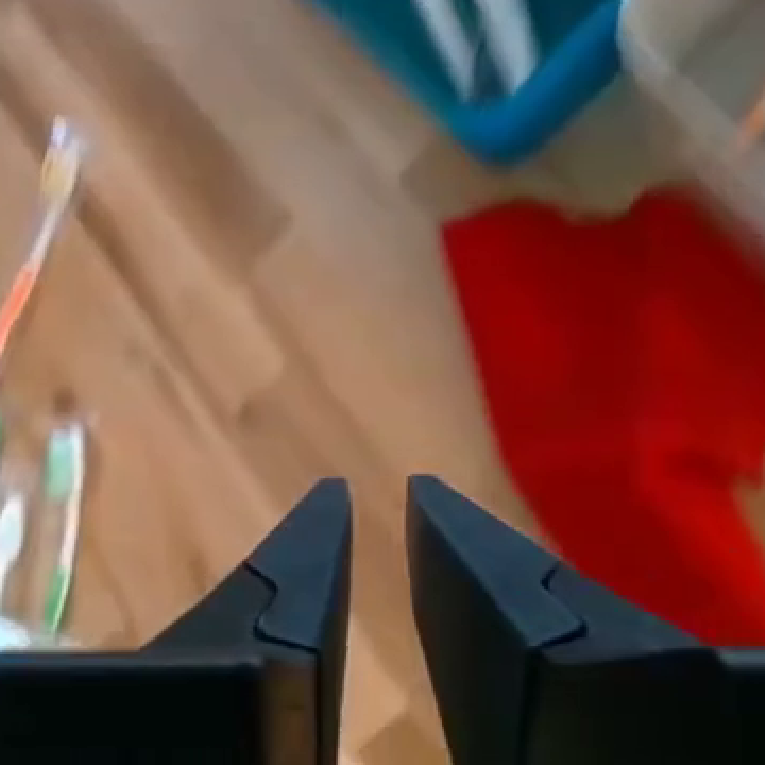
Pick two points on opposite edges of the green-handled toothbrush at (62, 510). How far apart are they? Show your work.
Real size ≈ 11.2 cm
Endpoints: (57, 632), (68, 401)
Apparent size = √((68 - 57)² + (632 - 401)²) = 231 px
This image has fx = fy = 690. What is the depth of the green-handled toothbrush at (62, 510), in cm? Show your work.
Distance = focal length · real size / apparent size = 690 · 11.2 / 231 = 33.5 cm
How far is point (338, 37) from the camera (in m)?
0.31
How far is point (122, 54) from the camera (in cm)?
35.6
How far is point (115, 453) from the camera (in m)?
0.33
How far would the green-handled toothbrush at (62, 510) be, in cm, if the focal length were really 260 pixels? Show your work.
Distance = focal length · real size / apparent size = 260 · 11.2 / 231 = 12.6 cm
